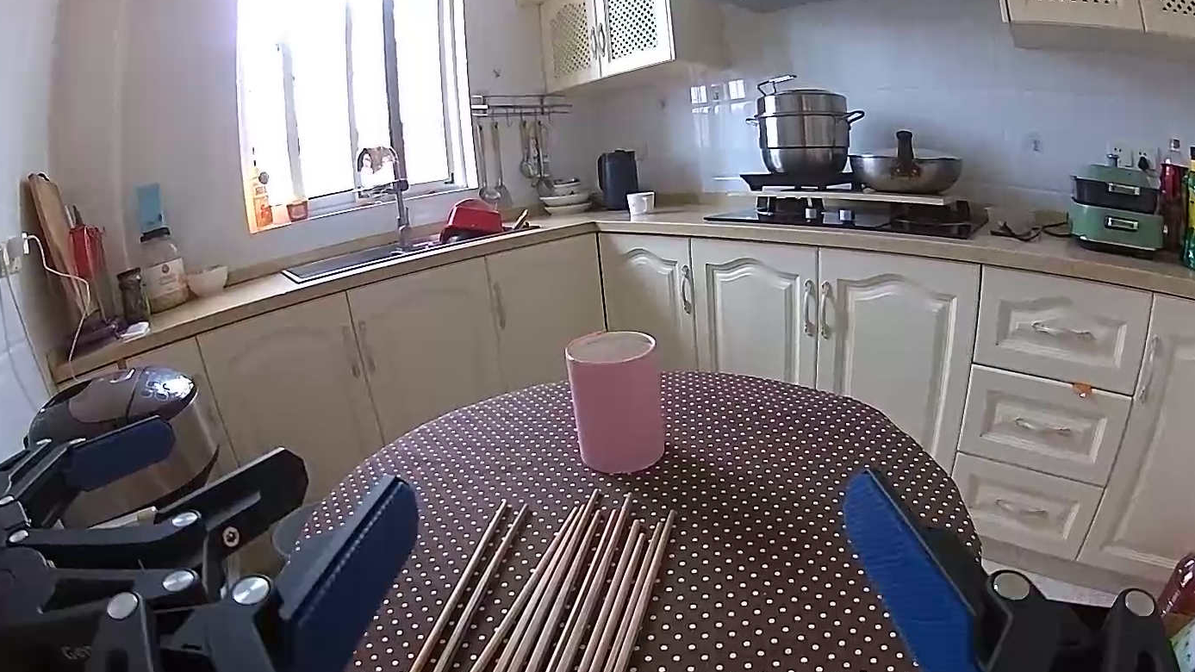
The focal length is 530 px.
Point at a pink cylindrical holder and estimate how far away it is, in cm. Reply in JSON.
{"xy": [612, 369], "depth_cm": 44.5}
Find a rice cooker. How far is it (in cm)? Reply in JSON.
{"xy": [190, 455], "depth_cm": 60.1}
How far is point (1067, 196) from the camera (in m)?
1.14
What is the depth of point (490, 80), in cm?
201.5
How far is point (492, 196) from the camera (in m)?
2.11
